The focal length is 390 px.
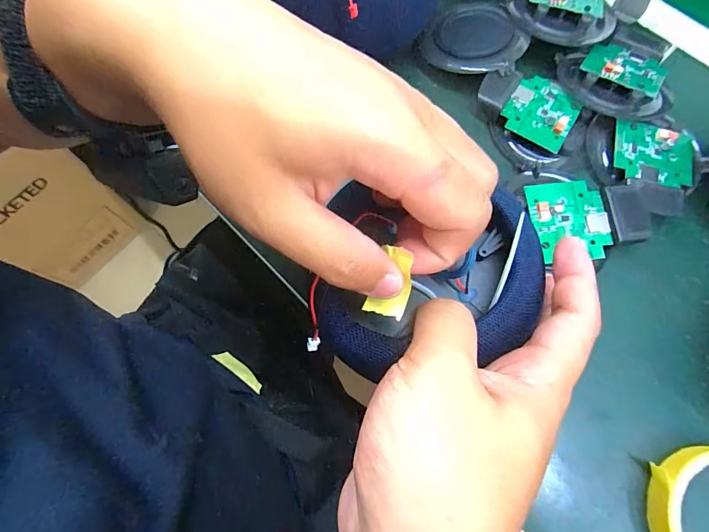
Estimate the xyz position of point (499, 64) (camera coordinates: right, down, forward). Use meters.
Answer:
(0.119, -0.166, 0.324)

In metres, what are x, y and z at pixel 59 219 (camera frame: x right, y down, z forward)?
(-0.655, -0.104, 0.868)

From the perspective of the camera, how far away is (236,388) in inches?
15.31

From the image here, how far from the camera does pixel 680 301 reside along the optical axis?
283 millimetres

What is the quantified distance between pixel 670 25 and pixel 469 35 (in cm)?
19.6

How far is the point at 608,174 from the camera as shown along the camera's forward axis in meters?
0.312

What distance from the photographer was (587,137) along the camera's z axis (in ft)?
1.038

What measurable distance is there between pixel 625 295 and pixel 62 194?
100.1 centimetres

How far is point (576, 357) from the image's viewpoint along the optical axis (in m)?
0.164

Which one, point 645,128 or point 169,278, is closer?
point 645,128

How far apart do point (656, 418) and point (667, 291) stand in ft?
0.292

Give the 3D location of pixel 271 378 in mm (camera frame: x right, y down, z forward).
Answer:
(-86, 117, 408)

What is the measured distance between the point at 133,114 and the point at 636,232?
31.9cm

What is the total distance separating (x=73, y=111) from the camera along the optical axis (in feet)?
0.620

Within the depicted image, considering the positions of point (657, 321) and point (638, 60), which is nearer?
point (657, 321)

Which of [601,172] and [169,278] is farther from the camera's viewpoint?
[169,278]

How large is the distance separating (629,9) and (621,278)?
0.793 ft

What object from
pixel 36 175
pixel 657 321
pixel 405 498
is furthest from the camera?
pixel 36 175

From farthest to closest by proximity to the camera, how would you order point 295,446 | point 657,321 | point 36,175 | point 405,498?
point 36,175, point 295,446, point 657,321, point 405,498

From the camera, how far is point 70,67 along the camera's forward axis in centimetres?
15.8

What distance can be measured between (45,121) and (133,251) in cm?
102.2

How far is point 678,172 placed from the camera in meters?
0.297

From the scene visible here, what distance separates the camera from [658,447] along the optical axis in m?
0.254
